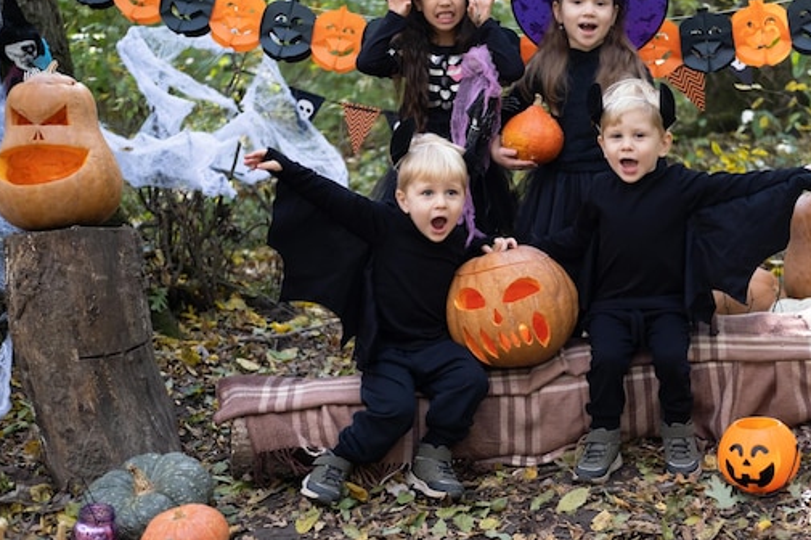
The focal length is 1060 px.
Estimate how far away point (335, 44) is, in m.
5.426
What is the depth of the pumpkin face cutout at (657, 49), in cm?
543.8
